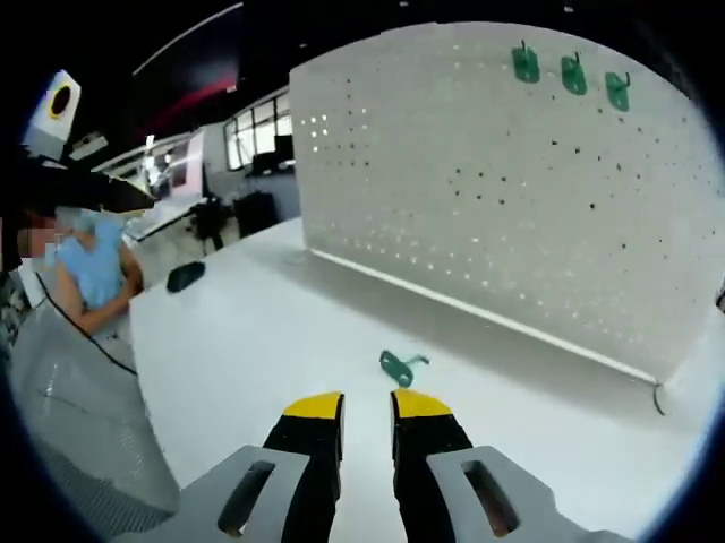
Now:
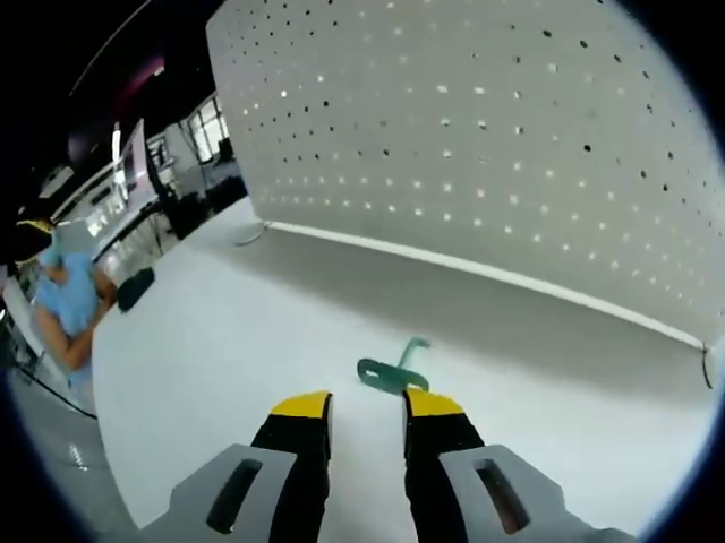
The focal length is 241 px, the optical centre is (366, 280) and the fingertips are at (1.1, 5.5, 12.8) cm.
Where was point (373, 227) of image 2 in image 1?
[400, 271]
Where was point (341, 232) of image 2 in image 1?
[376, 270]
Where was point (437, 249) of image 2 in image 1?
[446, 294]
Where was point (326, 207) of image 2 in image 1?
[364, 249]
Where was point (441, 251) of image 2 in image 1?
[448, 295]
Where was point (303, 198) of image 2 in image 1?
[349, 239]
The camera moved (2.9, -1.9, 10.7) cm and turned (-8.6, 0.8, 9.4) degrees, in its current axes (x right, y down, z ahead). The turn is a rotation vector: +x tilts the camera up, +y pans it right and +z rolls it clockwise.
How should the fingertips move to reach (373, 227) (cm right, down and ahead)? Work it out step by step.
Match in image 1: (400, 271)
Lens distortion: too large to triangulate
Depth by eye ~ 23.8 cm
Right of the camera = (x - centre x) * depth / focal length = (373 - 366) * 23.8 / 241 = 0.7 cm
Down from the camera = (y - centre y) * depth / focal length = (227 - 280) * 23.8 / 241 = -5.2 cm
Offset = (right, down, depth) - fingertips = (0.7, -5.2, 23.8) - (1.1, 5.5, 12.8) = (-0.4, -10.7, 11.0) cm
Between the fingers? no
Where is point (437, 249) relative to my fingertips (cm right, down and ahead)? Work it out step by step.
Match in image 1: (446, 294)
Lens distortion: small
Corrected for the turn = (446, 294) rotated by (8.6, -0.8, -9.4) degrees = (441, 245)
Disparity in x = 441 - 437 = 4 px, too small to triangulate
Depth by eye ~ 21.1 cm
Right of the camera ~ 6.5 cm
Down from the camera ~ -2.8 cm
Offset = (right, down, depth) - fingertips = (6.5, -2.8, 21.1) - (1.1, 5.5, 12.8) = (5.4, -8.3, 8.3) cm
Between the fingers? no
